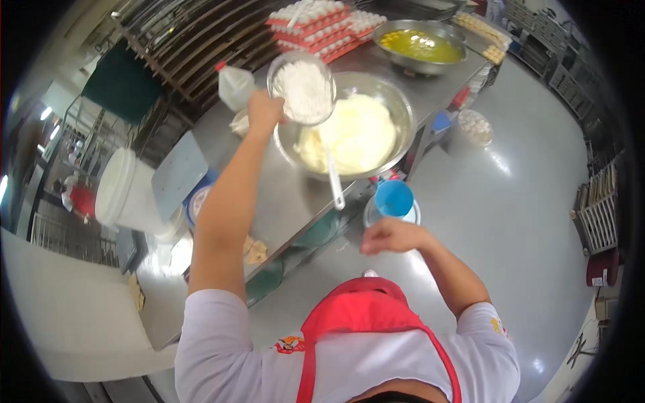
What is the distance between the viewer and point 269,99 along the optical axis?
13.71 inches

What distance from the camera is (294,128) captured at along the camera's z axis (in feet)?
2.123

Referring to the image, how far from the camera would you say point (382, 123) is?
1.942 ft

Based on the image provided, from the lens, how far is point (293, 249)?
1.191 metres

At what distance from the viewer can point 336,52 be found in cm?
80.2

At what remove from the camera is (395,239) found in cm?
35.4

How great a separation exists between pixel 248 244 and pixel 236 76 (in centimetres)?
64.7

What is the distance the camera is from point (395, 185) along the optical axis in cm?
80.9

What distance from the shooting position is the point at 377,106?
1.967 ft

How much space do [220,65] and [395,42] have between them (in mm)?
763

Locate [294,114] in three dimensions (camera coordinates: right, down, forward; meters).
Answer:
(-0.050, -0.213, 0.450)

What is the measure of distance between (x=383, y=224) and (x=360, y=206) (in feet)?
3.150

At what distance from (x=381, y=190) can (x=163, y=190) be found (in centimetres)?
81.8

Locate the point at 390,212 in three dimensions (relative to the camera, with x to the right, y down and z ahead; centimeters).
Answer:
(31.4, 3.1, 83.9)

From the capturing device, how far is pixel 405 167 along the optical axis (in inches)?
48.50

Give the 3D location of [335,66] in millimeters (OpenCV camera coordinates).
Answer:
(93, -689, 853)

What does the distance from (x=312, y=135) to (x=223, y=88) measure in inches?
17.28

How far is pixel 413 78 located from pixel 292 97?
59.6 centimetres
